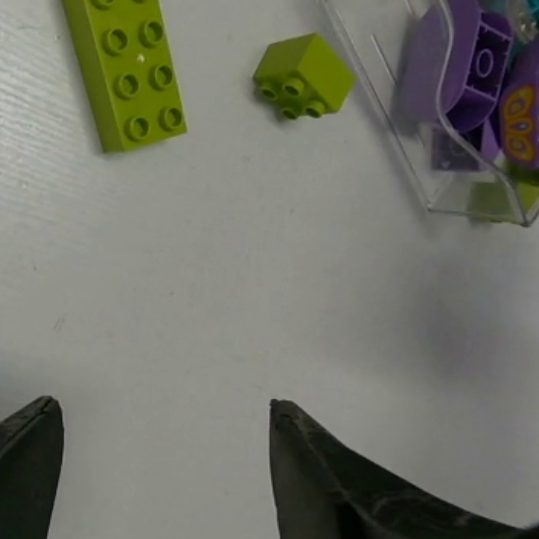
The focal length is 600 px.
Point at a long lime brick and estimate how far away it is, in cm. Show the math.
Position in the image: (118, 58)
Endpoints: (81, 68), (168, 46)
Span in pixels = √((168 - 81)² + (68 - 46)²) = 90 px
Actual span ≈ 3.5 cm
Depth = focal length × actual span / span in pixels = 600 × 3.5 / 90 = 23.3 cm
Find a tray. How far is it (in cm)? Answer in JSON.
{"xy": [387, 89], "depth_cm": 33.0}
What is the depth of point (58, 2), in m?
0.228
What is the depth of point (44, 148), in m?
0.238
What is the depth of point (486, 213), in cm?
34.5
